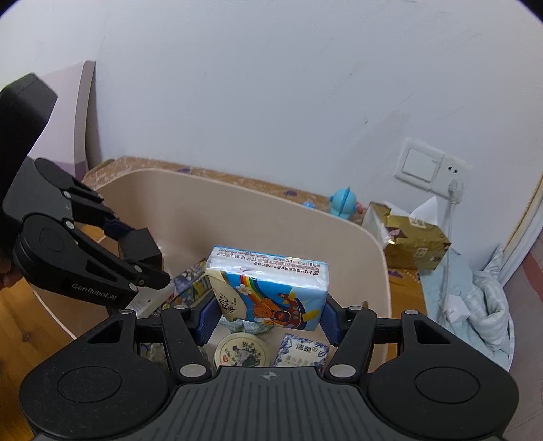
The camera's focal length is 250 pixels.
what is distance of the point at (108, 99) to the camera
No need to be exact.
about 51 centimeters

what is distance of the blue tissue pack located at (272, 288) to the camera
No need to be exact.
about 12 centimeters

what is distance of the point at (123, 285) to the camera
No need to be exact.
about 14 centimeters

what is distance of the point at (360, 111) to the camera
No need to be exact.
about 41 centimeters

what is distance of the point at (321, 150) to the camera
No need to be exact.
about 48 centimeters

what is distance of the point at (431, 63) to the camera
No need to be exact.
about 31 centimeters

